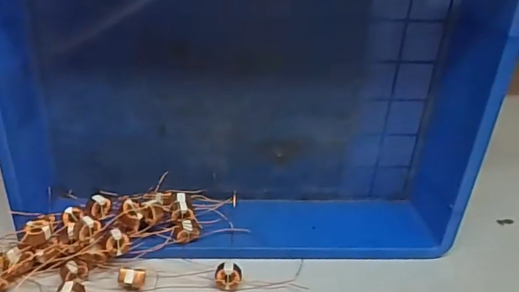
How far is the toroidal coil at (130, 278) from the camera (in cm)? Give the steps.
Endpoints: (117, 279), (146, 279)
Real span ~ 2.7 cm
Apparent span = 146 - 117 = 29 px
Focal length ~ 450 px
Distance from the camera = focal length * real span / apparent span = 450 * 2.7 / 29 = 41.9 cm
